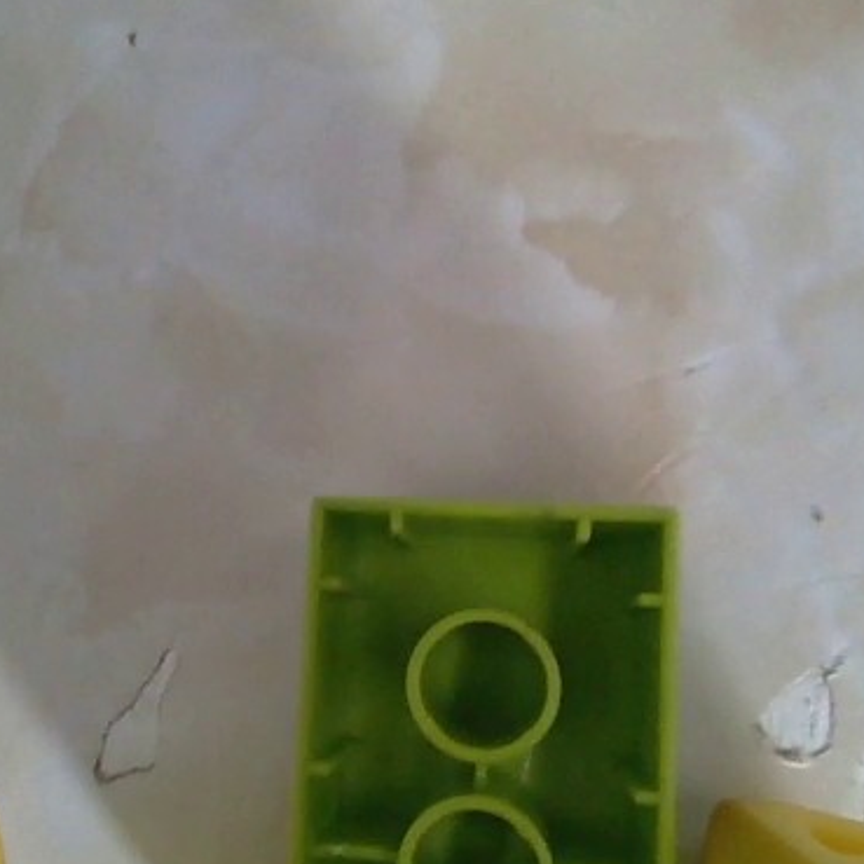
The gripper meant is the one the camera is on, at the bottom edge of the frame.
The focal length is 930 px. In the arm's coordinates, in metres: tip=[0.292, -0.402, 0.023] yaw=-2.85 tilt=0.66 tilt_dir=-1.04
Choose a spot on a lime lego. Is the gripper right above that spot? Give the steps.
Lime lego: at (478, 778)
Going straight down, the gripper lands at: (353, 840)
Offset right in the picture ~ 0.013 m
Offset up in the picture ~ 0.008 m
Picture right, in the arm's axes = (cos(yaw), sin(yaw)) = (cos(-2.85), sin(-2.85)) = (-0.958, -0.287)
Picture up, in the arm's axes = (-sin(yaw), cos(yaw)) = (0.287, -0.958)
Move = offset right * picture right + offset up * picture up = 0.013 * (-0.958, -0.287) + 0.008 * (0.287, -0.958) = (-0.010, -0.011) m
New position = tip + move = (0.292, -0.402) + (-0.010, -0.011) = (0.282, -0.413) m
Distance to move = sqrt((-0.010)**2 + (-0.011)**2) = 0.015 m
Lined up (within 0.02 m)? 0.015 < 0.02, so yes
